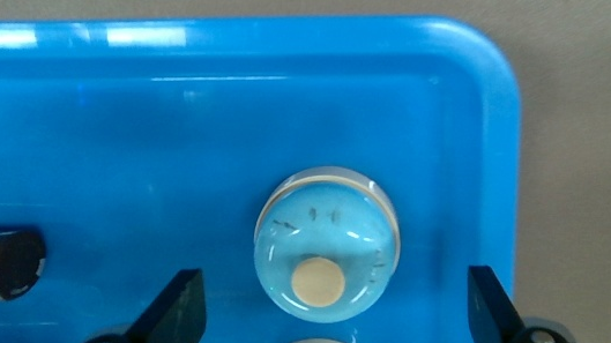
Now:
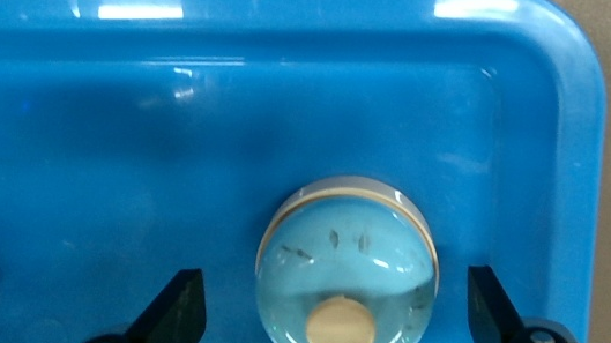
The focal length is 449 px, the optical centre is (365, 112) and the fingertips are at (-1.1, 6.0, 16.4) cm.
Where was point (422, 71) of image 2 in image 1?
[385, 80]
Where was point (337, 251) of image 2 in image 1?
[314, 223]
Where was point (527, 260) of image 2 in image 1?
[466, 230]
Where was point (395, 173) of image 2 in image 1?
[365, 163]
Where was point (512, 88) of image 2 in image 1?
[451, 96]
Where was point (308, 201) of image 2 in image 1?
[295, 186]
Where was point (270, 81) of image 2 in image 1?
[263, 92]
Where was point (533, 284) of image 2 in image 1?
[471, 251]
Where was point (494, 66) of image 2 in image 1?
[437, 77]
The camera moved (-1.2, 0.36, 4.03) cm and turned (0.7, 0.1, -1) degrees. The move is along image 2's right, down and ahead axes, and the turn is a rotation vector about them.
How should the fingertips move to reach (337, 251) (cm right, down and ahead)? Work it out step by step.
Same point in image 1: (314, 223)
Lens distortion: small
Without the rotation = (314, 223) rotated by (-0.7, -0.1, 1) degrees = (311, 228)
Disparity in x = 311 - 337 = -26 px
Pixels from centre = 311 - 365 = -54 px
Depth = (focal length * move right - pixels from centre * move ahead) / disparity = (449 * (-1.2) - (-54) * 4.03) / (-26) = (-538.8 - (-217.62)) / (-26) = -321.18 / (-26) = 12.4 cm
Right of the camera = (x - centre x) * depth / focal length = (337 - 365) * 12.4 / 449 = -0.8 cm
Down from the camera = (y - centre y) * depth / focal length = (251 - 112) * 12.4 / 449 = 3.8 cm
From the fingertips = (right, down, depth) - fingertips = (-0.8, 3.8, 12.4) - (-1.1, 6.0, 16.4) = (0.3, -2.2, -4.0) cm
Between the fingers? no
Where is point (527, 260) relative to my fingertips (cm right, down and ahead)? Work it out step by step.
Same point in image 1: (466, 230)
Lens distortion: small
Without the rotation = (466, 230) rotated by (-0.7, -0.1, 1) degrees = (463, 238)
Disparity in x = 463 - 527 = -64 px
Pixels from centre = 463 - 365 = 98 px
Depth = (focal length * move right - pixels from centre * move ahead) / disparity = (449 * (-1.2) - 98 * 4.03) / (-64) = (-538.8 - 394.94) / (-64) = -933.74 / (-64) = 14.6 cm
Right of the camera = (x - centre x) * depth / focal length = (527 - 365) * 14.6 / 449 = 5.3 cm
Down from the camera = (y - centre y) * depth / focal length = (260 - 112) * 14.6 / 449 = 4.8 cm
From the fingertips = (right, down, depth) - fingertips = (5.3, 4.8, 14.6) - (-1.1, 6.0, 16.4) = (6.4, -1.2, -1.8) cm
Between the fingers? no
